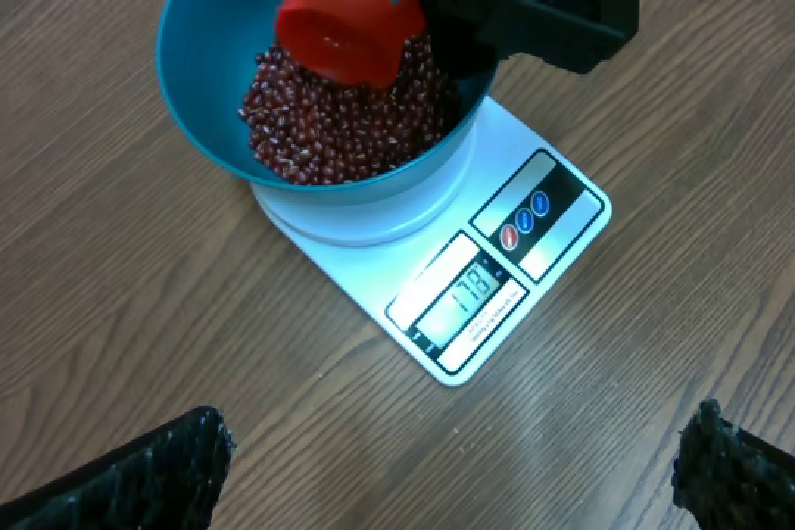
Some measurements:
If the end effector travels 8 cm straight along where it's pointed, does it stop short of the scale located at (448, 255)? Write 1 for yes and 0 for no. 1
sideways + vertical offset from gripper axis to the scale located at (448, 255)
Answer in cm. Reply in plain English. The in-plane displacement from the gripper axis to the scale located at (448, 255) amounts to 0.8 cm to the left and 4.6 cm down.
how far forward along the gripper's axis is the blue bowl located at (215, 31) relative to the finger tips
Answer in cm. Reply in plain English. For the fingertips to be even with the blue bowl located at (215, 31), the arm must advance 22.0 cm.
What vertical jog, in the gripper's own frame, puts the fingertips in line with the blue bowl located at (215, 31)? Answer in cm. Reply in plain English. In the end effector's frame, the vertical correction needed to align with the blue bowl located at (215, 31) is 7.4 cm up.
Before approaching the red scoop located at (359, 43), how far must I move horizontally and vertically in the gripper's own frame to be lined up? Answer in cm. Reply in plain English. The sideways and vertical offset from the gripper's axis to the red scoop located at (359, 43) is 4.9 cm to the left and 6.8 cm up.
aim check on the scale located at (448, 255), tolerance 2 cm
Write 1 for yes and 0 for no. 0
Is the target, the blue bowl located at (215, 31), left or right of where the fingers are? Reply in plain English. To bring the tool in line with the blue bowl located at (215, 31), nudge it left.
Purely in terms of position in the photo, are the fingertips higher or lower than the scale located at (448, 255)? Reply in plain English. In the photo, the fingertips appear lower than the scale located at (448, 255).
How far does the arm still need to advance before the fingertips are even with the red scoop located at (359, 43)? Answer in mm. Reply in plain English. The gripper's remaining advance to be level with the red scoop located at (359, 43) is 183 mm.
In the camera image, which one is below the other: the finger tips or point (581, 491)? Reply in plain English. In the camera image, point (581, 491) is below the finger tips.
